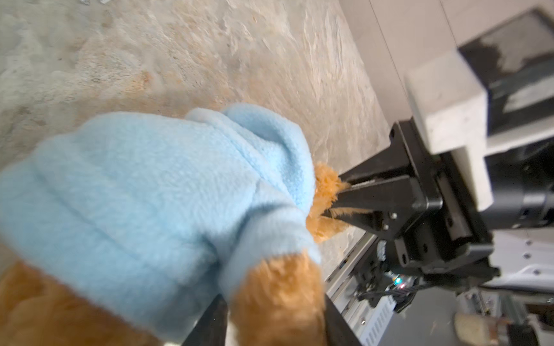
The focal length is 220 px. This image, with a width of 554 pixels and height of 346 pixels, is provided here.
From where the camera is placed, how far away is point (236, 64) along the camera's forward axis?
321mm

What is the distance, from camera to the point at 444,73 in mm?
93

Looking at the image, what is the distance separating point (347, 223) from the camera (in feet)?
0.619

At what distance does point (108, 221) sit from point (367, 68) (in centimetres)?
72.3

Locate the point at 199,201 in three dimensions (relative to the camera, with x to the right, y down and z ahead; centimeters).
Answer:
(-3.1, 1.0, 8.3)

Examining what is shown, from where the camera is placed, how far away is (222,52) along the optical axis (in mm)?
311

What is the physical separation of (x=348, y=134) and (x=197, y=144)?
1.365ft

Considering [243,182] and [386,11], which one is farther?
[386,11]

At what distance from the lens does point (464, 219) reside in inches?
5.28

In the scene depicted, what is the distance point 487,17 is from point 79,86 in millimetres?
713

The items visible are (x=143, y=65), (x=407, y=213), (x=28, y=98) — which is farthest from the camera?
(x=143, y=65)

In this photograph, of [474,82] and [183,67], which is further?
[183,67]

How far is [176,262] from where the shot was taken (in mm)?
78

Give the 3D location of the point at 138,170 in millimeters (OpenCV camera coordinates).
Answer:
(-50, -1, 77)

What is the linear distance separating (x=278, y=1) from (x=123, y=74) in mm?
332

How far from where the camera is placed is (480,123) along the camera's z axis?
89 mm

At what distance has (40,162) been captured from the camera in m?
0.070

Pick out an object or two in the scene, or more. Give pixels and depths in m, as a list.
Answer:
- hoodie (139, 193): 0.074 m
